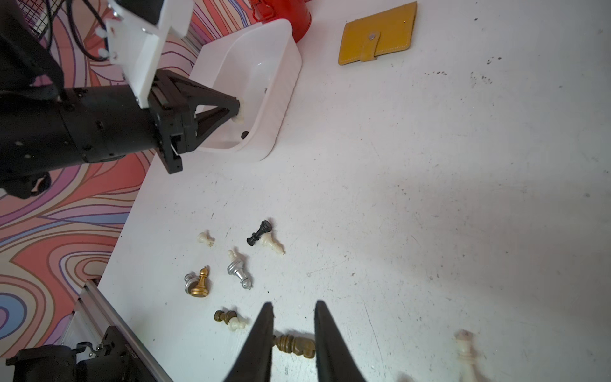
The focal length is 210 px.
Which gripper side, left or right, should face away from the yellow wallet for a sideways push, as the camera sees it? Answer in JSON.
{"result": "left"}
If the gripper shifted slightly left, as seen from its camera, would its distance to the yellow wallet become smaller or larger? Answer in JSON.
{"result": "larger"}
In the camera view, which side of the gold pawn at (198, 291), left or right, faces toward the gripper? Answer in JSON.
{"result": "right"}
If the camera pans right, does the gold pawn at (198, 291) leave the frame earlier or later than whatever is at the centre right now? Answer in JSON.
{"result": "earlier"}
